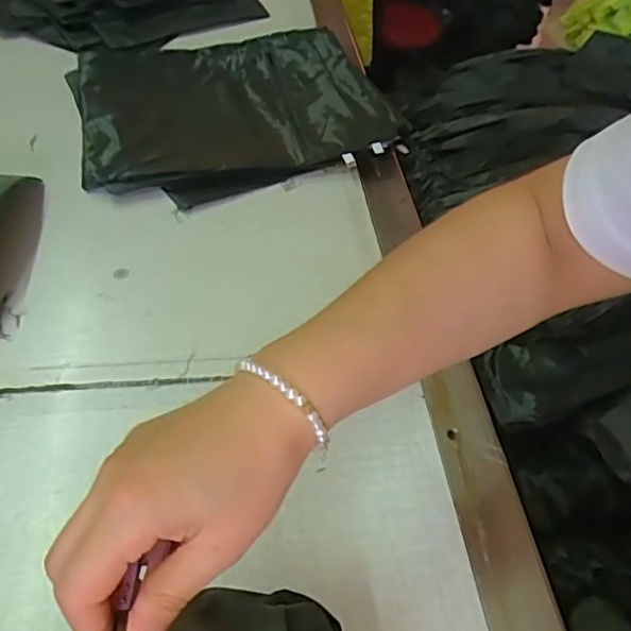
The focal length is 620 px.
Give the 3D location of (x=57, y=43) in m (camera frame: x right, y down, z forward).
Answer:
(-0.369, -0.391, 0.883)

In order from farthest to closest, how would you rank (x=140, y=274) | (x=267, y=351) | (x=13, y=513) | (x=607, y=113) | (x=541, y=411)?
(x=607, y=113), (x=541, y=411), (x=140, y=274), (x=13, y=513), (x=267, y=351)

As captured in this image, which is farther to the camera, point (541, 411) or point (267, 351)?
point (541, 411)

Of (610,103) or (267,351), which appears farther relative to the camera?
(610,103)

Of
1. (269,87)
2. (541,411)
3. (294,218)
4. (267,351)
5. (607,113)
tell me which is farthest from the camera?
(607,113)

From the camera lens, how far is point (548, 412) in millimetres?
1026

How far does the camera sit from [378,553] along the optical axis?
0.415 metres

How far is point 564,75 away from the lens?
4.014 ft

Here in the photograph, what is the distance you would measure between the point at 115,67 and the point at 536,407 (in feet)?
2.689

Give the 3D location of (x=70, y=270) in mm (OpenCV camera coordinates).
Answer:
(-223, -41, 561)

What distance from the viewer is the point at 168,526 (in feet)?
0.778

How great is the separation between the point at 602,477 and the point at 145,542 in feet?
3.329

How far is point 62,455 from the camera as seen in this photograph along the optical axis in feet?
1.452

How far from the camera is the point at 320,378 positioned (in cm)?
27.1

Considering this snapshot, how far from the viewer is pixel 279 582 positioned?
0.393 m

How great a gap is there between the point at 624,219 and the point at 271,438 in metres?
0.188

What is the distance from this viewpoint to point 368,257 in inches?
24.35

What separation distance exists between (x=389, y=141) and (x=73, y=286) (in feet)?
1.268

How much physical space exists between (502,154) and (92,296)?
0.882 m

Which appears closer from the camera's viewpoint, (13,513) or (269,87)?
(13,513)

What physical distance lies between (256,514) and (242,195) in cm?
45.6

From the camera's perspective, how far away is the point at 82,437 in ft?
1.490

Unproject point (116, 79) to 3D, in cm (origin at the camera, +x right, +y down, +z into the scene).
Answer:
(-26.2, -31.1, 81.2)
